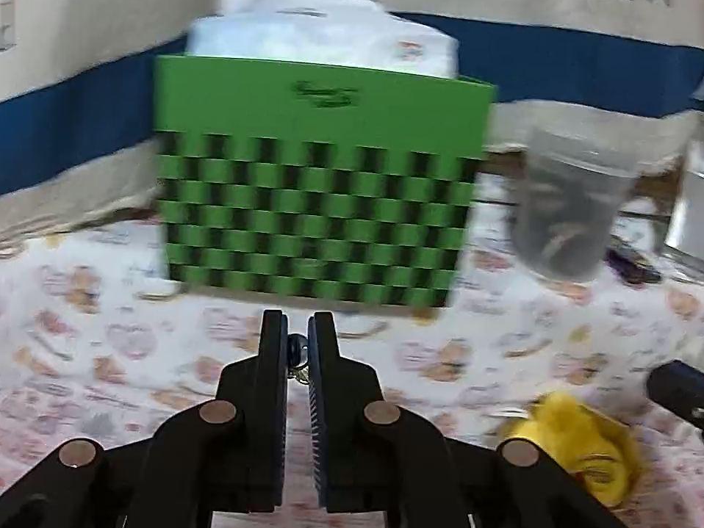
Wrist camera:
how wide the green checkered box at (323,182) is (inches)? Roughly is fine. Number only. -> 7
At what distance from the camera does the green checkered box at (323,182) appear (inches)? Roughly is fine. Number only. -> 9
